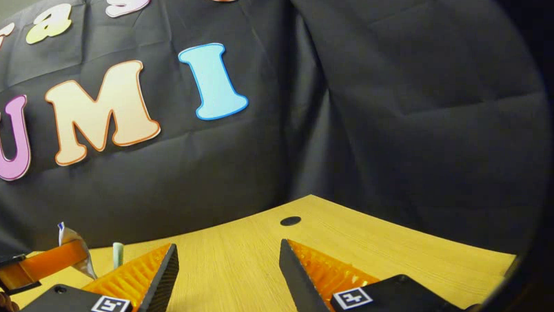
camera to point (111, 139) distance pls
Report lengths in meters. -> about 0.544 metres
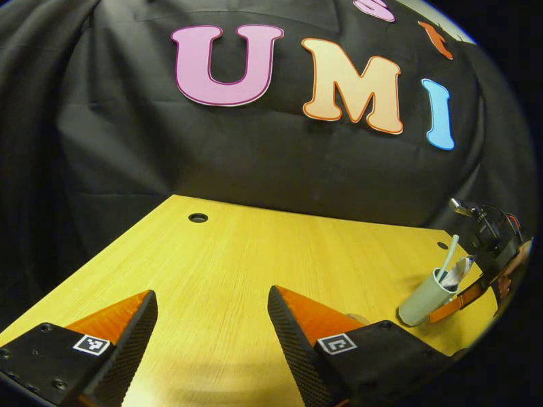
camera to point (104, 205) distance pls
Report lengths in meters. -> about 0.545 metres
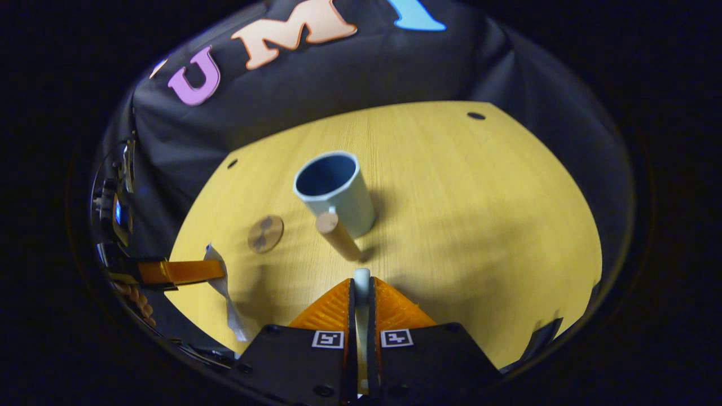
camera to point (219, 144) distance pls
Report lengths in meters. -> about 0.521 metres
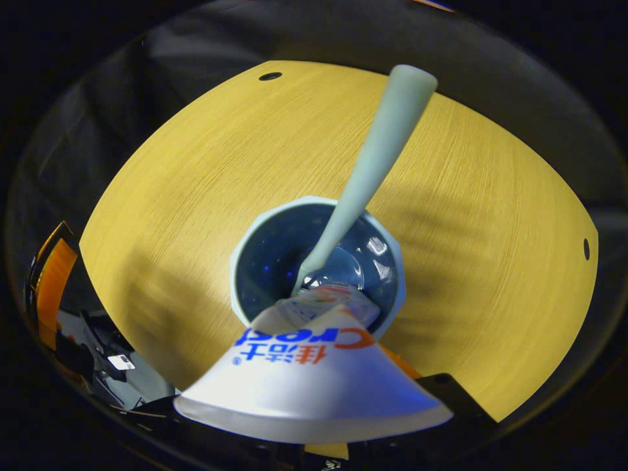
camera to point (191, 154) distance pls
Report lengths in meters. -> about 0.264 metres
